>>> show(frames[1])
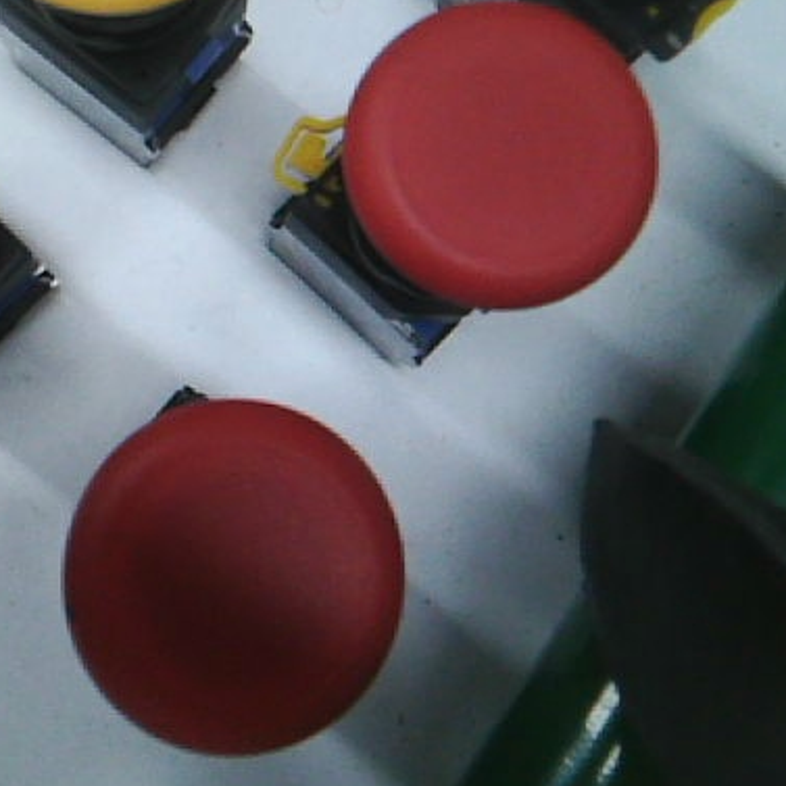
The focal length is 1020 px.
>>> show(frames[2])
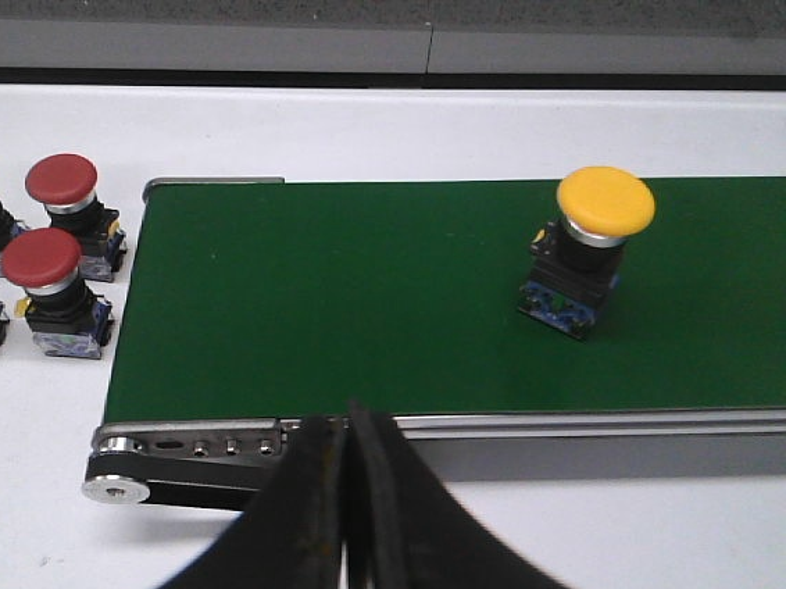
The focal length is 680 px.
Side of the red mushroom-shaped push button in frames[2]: left.
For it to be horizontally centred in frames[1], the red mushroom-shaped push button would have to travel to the right.
